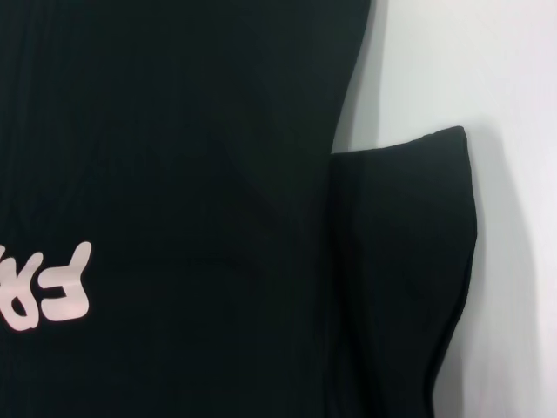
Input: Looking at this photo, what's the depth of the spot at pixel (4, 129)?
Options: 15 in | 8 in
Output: 15 in
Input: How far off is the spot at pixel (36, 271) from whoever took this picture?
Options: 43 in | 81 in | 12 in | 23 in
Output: 12 in
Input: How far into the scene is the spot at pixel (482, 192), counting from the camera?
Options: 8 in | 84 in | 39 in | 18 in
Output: 8 in
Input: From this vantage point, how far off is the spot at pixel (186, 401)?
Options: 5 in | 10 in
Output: 10 in
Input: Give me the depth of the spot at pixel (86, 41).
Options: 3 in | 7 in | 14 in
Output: 14 in
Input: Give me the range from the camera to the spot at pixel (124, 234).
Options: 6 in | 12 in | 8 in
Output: 12 in
